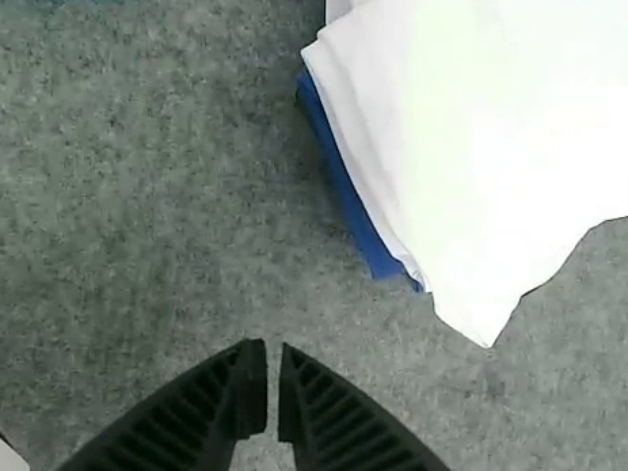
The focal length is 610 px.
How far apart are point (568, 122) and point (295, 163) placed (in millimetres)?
116

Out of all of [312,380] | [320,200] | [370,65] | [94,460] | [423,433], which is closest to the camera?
[94,460]

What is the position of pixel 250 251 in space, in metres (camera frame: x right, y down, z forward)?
(-0.028, 0.007, 0.264)

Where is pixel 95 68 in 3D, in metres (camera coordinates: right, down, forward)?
(-0.082, -0.063, 0.233)

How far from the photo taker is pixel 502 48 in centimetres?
23.8

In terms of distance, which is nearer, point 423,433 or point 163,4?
point 163,4

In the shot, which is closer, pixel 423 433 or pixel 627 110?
pixel 627 110

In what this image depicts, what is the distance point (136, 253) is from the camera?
243 mm

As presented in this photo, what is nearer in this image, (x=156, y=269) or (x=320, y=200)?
(x=156, y=269)

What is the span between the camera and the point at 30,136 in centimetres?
22.5

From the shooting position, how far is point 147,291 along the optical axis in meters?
0.246

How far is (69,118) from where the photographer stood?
0.230m

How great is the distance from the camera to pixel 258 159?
263mm

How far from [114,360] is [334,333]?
0.325 feet

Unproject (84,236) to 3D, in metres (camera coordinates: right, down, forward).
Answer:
(-0.088, 0.001, 0.235)

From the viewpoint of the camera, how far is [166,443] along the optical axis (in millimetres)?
96

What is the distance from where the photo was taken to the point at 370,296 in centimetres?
29.3

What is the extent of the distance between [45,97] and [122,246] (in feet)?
0.201

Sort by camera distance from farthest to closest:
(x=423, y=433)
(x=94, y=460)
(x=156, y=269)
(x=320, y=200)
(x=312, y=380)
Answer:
1. (x=423, y=433)
2. (x=320, y=200)
3. (x=156, y=269)
4. (x=312, y=380)
5. (x=94, y=460)

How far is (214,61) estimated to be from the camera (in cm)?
25.2

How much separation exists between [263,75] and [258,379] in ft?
0.559

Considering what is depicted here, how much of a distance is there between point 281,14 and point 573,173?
0.141 meters

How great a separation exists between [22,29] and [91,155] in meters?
0.049
